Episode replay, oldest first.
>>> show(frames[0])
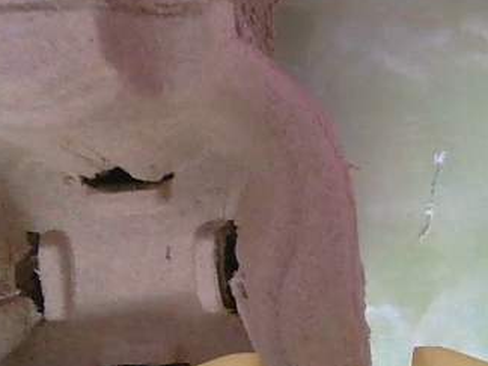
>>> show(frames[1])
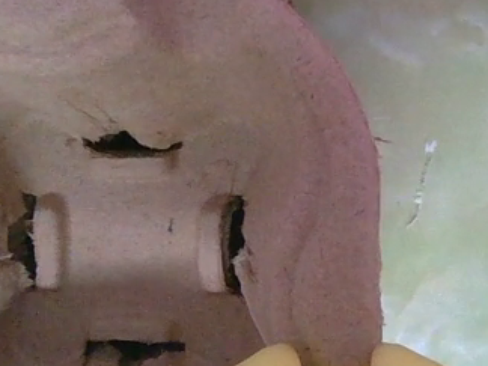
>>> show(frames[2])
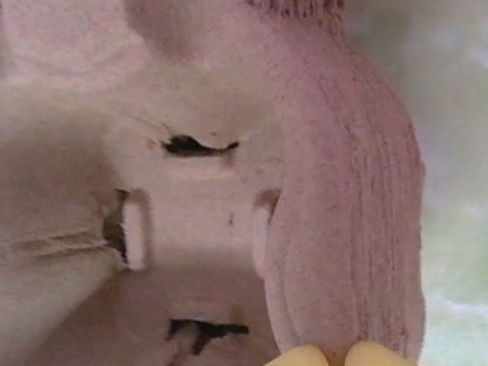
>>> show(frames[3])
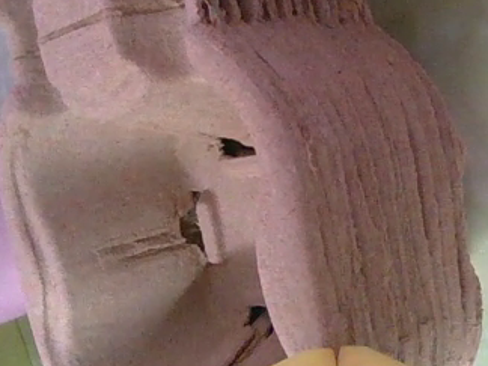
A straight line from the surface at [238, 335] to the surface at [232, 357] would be 0.6 centimetres long.
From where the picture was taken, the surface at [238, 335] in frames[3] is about 16.8 centimetres away.
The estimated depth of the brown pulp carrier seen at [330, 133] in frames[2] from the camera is 9.8 centimetres.
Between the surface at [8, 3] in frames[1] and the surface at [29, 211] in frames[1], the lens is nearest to the surface at [8, 3] in frames[1].
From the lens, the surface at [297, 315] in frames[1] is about 9.6 centimetres away.
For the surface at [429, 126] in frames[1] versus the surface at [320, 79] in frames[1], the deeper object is the surface at [429, 126] in frames[1].
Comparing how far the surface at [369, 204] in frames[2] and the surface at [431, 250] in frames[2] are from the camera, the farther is the surface at [431, 250] in frames[2].
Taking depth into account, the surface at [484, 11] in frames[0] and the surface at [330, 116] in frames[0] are 5.9 centimetres apart.
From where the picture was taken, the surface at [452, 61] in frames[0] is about 17.6 centimetres away.
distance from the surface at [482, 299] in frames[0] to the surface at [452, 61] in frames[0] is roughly 7.7 centimetres
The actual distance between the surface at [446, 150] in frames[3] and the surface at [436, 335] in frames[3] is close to 3.9 centimetres.
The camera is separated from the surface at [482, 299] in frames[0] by 18.2 centimetres.
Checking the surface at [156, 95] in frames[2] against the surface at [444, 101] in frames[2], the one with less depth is the surface at [156, 95] in frames[2].
